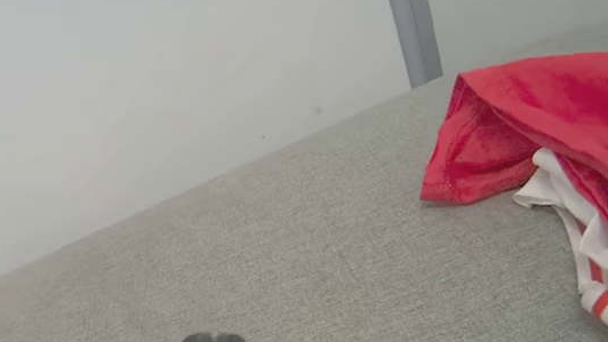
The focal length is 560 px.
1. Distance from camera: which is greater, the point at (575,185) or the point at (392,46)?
That's the point at (392,46).
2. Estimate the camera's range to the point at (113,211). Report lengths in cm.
It's 62.6 cm away.
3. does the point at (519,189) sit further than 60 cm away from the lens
no
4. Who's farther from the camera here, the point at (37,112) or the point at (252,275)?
It's the point at (37,112).
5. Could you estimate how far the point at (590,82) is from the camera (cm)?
The camera is 28.2 cm from the point at (590,82).
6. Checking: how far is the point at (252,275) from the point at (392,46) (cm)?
It comes to 39.8 cm.
